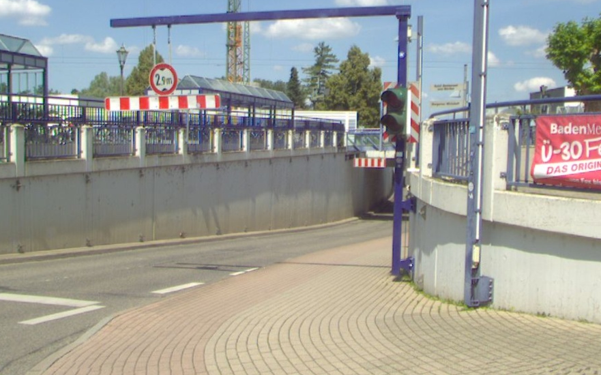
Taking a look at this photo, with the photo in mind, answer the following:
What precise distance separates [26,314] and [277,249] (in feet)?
41.0

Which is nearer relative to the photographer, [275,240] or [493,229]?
[493,229]

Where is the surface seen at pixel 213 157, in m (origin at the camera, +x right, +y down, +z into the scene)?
(-3.21, -1.05, 24.45)

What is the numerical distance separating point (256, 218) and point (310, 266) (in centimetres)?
1417

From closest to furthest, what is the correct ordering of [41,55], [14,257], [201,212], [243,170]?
[14,257] → [41,55] → [201,212] → [243,170]

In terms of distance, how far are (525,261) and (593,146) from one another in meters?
1.41

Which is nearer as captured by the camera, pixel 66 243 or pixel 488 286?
pixel 488 286

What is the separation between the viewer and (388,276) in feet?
42.3

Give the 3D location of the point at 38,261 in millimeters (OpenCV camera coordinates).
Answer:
(-6088, 1645, 15156)

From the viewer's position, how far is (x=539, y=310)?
7.21 metres

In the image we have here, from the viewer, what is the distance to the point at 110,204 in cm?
1880

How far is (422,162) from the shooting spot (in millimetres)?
10269

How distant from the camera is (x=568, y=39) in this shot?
26.5 m

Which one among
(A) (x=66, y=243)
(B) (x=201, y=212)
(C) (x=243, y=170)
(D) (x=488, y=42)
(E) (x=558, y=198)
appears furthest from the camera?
(C) (x=243, y=170)

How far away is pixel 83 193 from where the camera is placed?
1768 centimetres

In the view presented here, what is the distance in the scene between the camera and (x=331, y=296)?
9881 mm

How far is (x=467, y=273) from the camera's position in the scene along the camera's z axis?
27.7 feet

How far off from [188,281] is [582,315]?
7.67 m

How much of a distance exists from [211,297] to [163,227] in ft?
40.7

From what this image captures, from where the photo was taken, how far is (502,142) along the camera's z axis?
7.67m

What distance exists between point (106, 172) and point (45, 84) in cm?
360

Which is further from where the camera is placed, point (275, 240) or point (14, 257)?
point (275, 240)

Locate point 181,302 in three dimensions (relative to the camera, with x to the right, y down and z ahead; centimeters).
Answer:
(-162, 150, 895)
